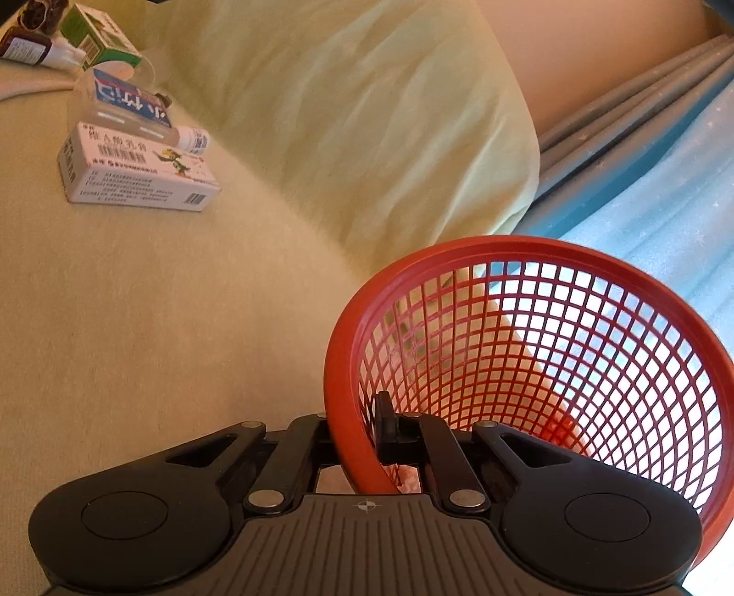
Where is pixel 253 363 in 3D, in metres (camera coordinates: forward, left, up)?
(0.215, 0.069, -0.028)

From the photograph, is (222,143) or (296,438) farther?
(222,143)

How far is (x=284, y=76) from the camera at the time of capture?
1.251 feet

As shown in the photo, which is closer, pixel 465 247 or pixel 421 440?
pixel 421 440

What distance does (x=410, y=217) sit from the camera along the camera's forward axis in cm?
58.6

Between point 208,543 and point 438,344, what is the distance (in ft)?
0.584

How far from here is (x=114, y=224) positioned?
157 mm

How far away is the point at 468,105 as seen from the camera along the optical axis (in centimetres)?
47.1

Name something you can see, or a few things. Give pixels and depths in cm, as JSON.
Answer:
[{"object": "pale yellow-green cover", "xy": [160, 320], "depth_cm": 15.9}]

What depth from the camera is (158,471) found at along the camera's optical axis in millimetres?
59

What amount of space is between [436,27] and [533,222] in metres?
0.584

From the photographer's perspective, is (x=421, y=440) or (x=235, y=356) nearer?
(x=421, y=440)

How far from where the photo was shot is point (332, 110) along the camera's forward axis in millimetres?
435

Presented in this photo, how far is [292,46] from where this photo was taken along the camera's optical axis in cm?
35.1

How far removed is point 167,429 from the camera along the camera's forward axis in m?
0.127

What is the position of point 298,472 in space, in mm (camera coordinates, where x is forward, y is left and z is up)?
(67, 13, -32)

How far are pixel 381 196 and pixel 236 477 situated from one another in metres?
0.549

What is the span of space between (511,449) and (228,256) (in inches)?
9.74
